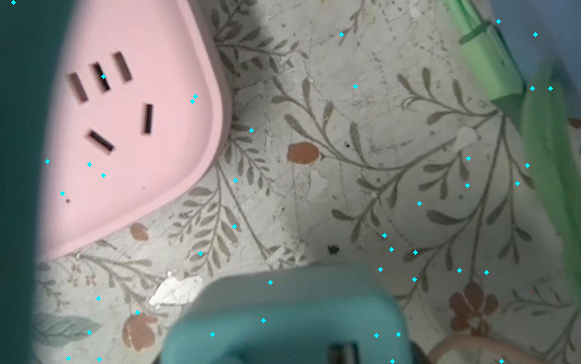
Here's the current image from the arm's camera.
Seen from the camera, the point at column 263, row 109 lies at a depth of 6 inches.
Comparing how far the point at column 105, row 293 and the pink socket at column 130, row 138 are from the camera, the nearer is the pink socket at column 130, row 138.
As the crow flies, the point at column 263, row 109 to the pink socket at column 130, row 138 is 2 inches.
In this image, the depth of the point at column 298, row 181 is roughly 6 inches.
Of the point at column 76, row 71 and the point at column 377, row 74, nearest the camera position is the point at column 76, row 71.
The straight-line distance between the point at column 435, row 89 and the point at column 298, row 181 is 2 inches.
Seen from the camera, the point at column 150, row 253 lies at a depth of 6 inches.
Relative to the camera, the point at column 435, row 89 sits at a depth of 6 inches.
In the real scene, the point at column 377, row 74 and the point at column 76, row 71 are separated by 4 inches, point to point.
